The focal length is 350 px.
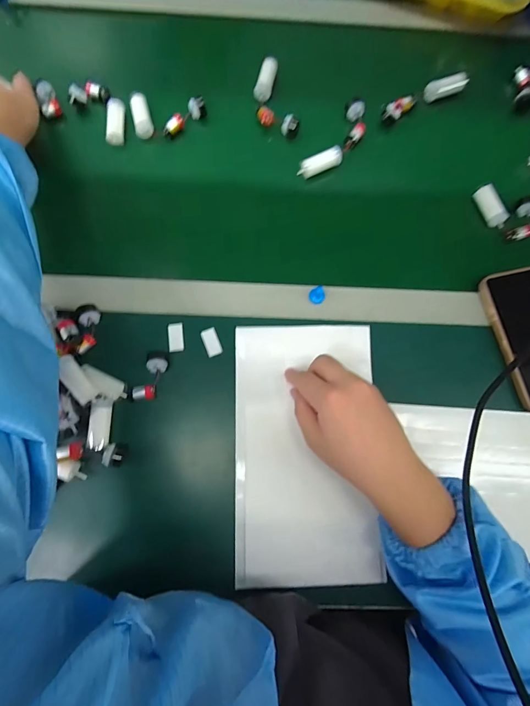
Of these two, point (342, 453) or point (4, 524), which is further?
point (342, 453)

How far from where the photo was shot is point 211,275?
0.629 metres

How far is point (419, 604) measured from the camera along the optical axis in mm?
280

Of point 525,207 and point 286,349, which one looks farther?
point 525,207

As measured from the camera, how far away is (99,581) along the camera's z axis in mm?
343

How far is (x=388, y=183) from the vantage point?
0.489m

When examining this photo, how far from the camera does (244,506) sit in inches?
13.84

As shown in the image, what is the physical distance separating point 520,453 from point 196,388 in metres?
0.359

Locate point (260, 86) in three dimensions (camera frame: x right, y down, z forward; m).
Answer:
(-0.006, -0.356, 0.461)

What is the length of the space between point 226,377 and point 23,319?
0.192 m

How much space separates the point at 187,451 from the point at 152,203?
405 millimetres

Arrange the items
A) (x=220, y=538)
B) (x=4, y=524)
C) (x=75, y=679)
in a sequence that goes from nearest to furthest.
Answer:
(x=75, y=679) → (x=4, y=524) → (x=220, y=538)

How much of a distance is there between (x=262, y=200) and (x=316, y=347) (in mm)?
308

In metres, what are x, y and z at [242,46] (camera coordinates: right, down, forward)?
(-0.052, -0.713, 0.801)

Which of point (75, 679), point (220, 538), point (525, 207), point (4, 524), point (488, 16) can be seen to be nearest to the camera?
point (75, 679)

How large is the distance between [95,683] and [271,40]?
1033 millimetres

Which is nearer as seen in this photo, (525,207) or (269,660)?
(269,660)

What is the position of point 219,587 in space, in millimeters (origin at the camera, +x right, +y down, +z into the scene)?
(-45, 232, 341)

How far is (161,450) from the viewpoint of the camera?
375mm

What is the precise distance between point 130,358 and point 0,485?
0.671 feet

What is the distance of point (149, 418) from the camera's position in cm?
37.9

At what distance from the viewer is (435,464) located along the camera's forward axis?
14.29 inches

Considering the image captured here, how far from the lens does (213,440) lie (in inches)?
14.59
